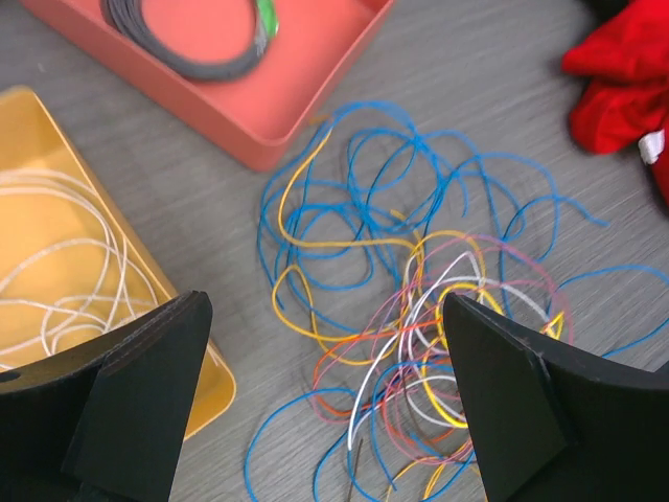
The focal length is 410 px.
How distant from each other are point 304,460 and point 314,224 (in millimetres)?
167

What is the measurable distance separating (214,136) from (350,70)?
0.130 metres

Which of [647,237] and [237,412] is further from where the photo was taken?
[647,237]

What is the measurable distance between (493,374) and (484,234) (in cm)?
26.5

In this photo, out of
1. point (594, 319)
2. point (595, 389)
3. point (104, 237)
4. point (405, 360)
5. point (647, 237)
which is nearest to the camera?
point (595, 389)

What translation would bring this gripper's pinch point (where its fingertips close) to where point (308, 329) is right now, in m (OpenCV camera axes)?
(-0.016, 0.037, 0.147)

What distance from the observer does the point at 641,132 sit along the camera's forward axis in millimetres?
379

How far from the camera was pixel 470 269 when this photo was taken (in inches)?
13.40

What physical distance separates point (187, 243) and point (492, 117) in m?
0.285

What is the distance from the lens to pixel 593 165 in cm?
39.7

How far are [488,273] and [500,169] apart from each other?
0.095 m

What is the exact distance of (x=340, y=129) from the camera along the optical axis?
0.325m

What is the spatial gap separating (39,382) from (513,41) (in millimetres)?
451

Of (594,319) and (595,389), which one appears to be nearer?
(595,389)

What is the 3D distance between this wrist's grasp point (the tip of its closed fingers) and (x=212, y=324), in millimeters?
155

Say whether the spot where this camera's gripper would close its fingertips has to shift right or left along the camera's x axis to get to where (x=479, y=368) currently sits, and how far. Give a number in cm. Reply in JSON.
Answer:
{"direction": "right", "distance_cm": 4.3}

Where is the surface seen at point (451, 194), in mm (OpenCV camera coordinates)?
(97, -50, 346)

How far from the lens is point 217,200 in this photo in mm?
291

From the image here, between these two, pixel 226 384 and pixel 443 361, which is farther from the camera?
pixel 443 361

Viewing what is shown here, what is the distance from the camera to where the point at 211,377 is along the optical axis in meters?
0.268

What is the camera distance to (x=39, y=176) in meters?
0.256

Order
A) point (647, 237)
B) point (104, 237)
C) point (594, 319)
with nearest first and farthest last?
1. point (104, 237)
2. point (594, 319)
3. point (647, 237)

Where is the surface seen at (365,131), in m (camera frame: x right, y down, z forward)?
(0.024, -0.098, 0.331)

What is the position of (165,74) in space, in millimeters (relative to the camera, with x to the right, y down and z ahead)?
(-99, -104, 238)

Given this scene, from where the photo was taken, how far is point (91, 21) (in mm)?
230

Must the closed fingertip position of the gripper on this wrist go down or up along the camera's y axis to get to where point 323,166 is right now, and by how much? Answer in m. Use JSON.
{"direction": "up", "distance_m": 0.085}

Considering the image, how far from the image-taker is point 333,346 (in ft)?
0.959
